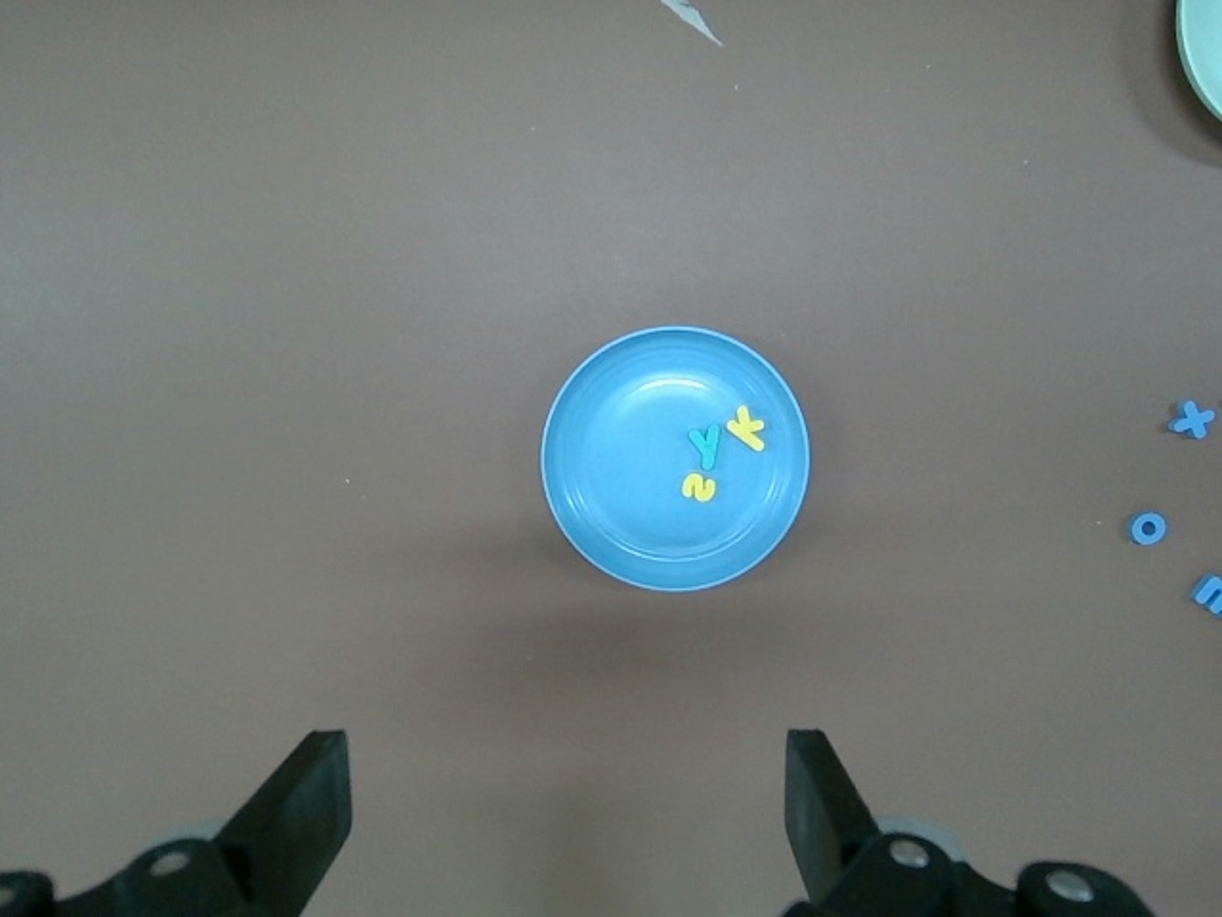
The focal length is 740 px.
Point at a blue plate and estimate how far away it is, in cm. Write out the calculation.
Pixel: (652, 411)
Opposite edges: (581, 553), (769, 365)
Size in pixels = sqrt((769 - 581)^2 + (553 - 365)^2) = 266 px
Actual size ≈ 19.7 cm
Depth = focal length * actual size / size in pixels = 740 * 19.7 / 266 = 54.8 cm
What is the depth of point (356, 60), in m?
0.541
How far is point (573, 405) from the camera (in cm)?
55.2
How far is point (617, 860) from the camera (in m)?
0.620
